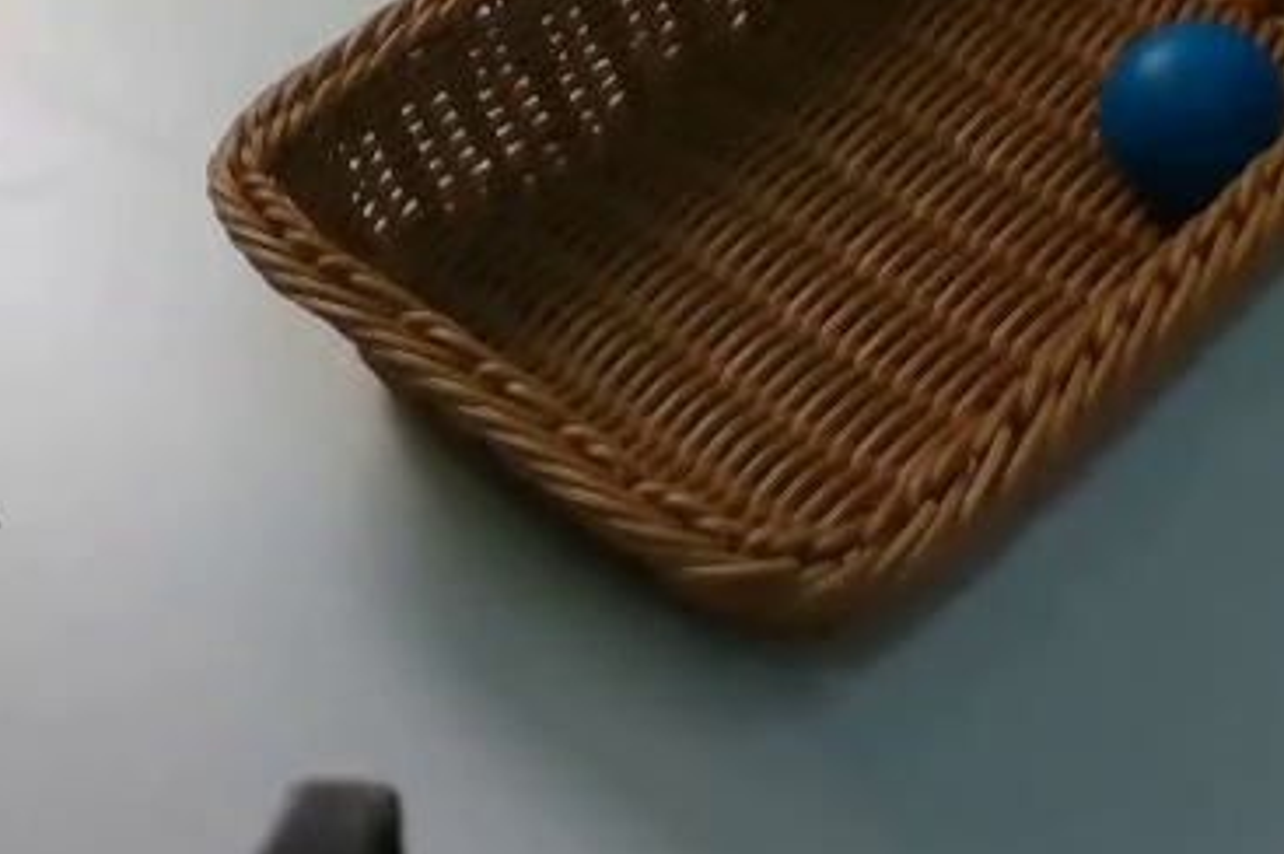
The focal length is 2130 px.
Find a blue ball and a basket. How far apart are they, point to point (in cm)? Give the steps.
Blue ball: pixel (1198, 92), depth: about 50.8 cm
Basket: pixel (715, 197), depth: about 55.2 cm
Offset in the image plane: about 11.1 cm
Depth offset = 55.2 - 50.8 = 4.4 cm
Straight-line distance = sqrt(offset in the image plane^2 + depth offset^2) = sqrt(11.1^2 + 4.4^2) = 11.9 cm
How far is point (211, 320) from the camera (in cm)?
54.9
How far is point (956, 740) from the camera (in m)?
0.450
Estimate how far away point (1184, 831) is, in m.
0.432
